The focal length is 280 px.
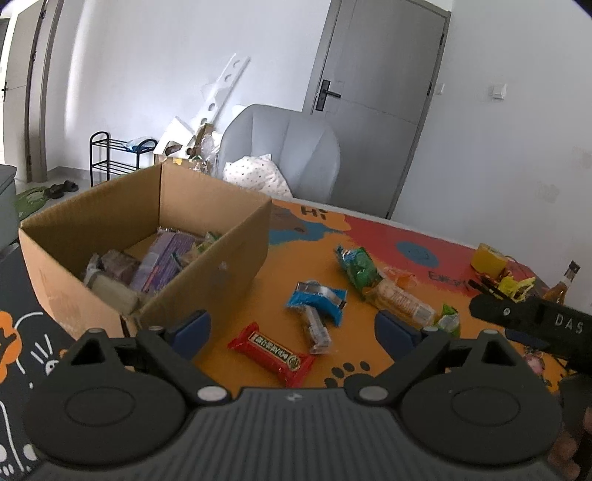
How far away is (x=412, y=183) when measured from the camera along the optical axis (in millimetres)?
1834

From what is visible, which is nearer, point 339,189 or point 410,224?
point 410,224

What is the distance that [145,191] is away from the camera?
0.295 meters

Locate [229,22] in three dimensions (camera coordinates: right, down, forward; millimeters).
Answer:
(-453, -1615, 1442)

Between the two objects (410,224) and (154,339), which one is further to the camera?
(410,224)

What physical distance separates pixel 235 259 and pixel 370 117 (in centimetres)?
191.7

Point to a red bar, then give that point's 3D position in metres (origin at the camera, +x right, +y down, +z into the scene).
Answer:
(272, 351), at (-0.017, 0.087, 0.221)

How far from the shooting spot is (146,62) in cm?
156.7

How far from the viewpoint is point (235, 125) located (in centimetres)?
99.3

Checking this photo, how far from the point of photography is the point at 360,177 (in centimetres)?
200.7

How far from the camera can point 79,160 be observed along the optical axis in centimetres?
195.6

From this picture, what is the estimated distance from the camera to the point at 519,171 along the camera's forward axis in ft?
2.612

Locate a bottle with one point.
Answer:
(561,285)

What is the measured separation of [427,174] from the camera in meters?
1.619

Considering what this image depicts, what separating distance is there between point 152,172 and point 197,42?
1942 millimetres

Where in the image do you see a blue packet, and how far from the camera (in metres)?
[318, 300], 0.285 metres

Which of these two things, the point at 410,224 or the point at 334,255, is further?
the point at 410,224

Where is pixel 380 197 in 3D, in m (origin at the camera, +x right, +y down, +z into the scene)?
(0.690, -0.403, 2.070)

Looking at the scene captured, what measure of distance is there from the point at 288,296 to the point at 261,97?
1.823 metres

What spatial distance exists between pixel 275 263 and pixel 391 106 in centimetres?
186.2

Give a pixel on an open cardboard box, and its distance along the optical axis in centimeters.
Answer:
[207,274], 18.2 centimeters

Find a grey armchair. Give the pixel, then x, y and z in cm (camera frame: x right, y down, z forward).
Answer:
[281, 159], at (-4.5, -36.3, 109.3)
